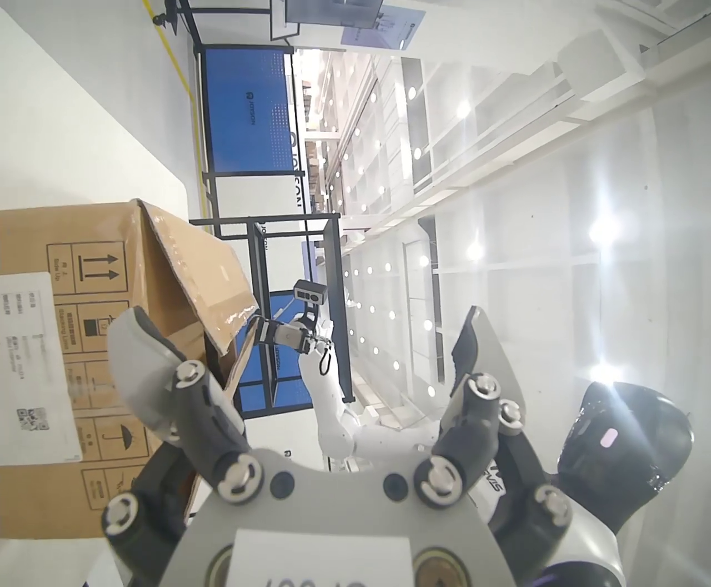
Query: I'd like the distance from the camera to the surface at <510, 166>. (Unit: feet)
Result: Approx. 15.1 feet.
Query: So which is further, the surface at <625, 159> or the surface at <140, 81>?
Result: The surface at <625, 159>.
Query: How much more depth does the surface at <383, 337> have than the surface at <246, 10> (feet)?
Result: Approx. 15.2 feet.
Query: Depth estimate for the surface at <563, 57>, please. (Unit: feet)
Result: Approx. 10.4 feet.
Query: How much distance separates the camera from the surface at <209, 182> (feet)?
Result: Approx. 9.2 feet.
